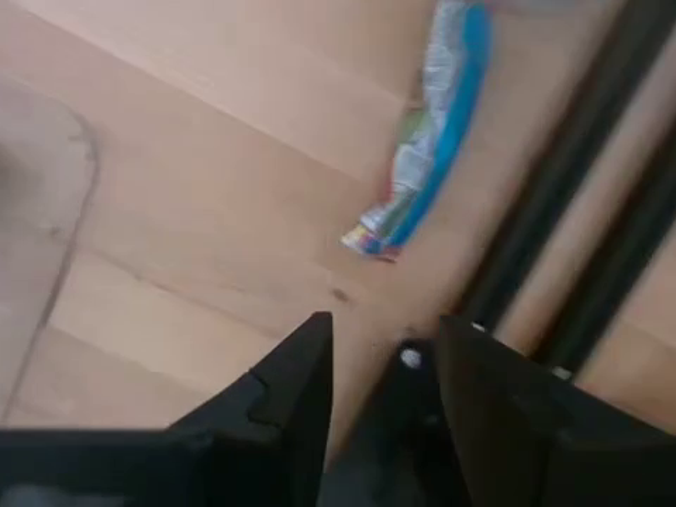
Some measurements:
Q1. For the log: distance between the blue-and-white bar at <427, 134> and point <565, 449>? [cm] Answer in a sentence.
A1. The estimated distance from point <565, 449> to the blue-and-white bar at <427, 134> is 18.6 centimetres.

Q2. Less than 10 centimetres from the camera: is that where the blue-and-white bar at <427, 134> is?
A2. No.

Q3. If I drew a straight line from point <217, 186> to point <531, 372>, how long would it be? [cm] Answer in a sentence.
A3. The actual distance between point <217, 186> and point <531, 372> is close to 20.2 centimetres.

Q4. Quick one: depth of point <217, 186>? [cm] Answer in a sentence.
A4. The z-distance from the camera to point <217, 186> is 24.0 centimetres.

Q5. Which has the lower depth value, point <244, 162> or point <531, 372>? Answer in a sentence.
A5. When point <244, 162> and point <531, 372> are compared by distance to the camera, the closer is point <531, 372>.

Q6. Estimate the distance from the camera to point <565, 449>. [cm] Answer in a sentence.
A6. As far as I can tell, point <565, 449> is 5.6 centimetres from the camera.

